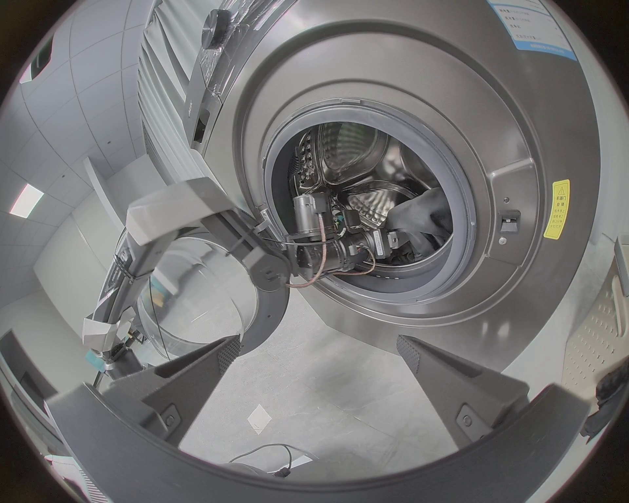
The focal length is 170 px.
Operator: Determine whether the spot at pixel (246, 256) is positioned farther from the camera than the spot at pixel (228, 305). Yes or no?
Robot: no
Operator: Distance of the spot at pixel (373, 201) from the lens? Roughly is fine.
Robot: 20in
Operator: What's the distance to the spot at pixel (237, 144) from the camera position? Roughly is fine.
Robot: 9in
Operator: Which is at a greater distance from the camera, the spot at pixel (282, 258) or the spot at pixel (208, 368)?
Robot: the spot at pixel (282, 258)
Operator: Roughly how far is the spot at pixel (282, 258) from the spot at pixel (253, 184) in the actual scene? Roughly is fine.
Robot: 7in
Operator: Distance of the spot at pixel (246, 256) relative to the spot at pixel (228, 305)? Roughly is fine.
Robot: 10in
